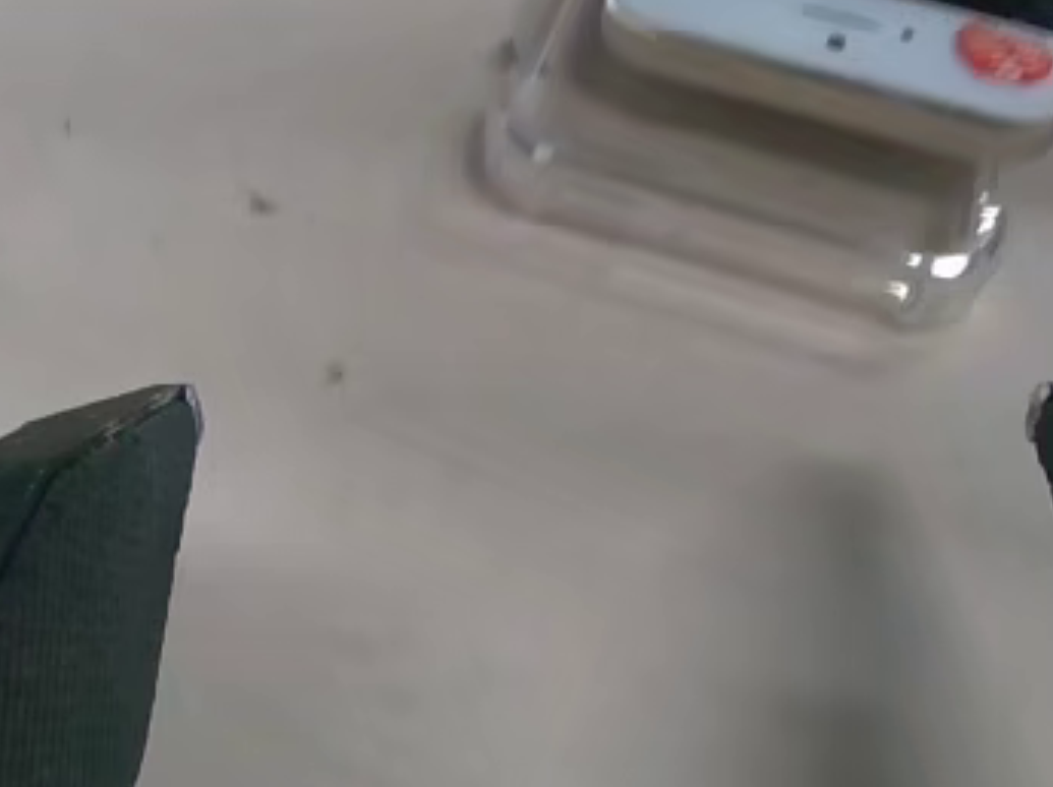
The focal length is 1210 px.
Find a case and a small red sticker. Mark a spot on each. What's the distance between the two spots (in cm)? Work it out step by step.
Case: at (798, 205), depth ~ 14.4 cm
Small red sticker: at (1008, 59), depth ~ 13.7 cm
Gap across the image ~ 2.7 cm
Depth gap = 14.4 - 13.7 = 0.7 cm
Straight-line distance = sqrt(gap across the image**2 + depth gap**2) = sqrt(2.7**2 + 0.7**2) = 2.8 cm
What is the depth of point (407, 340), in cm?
13.1
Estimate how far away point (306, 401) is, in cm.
12.5
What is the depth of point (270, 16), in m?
0.157
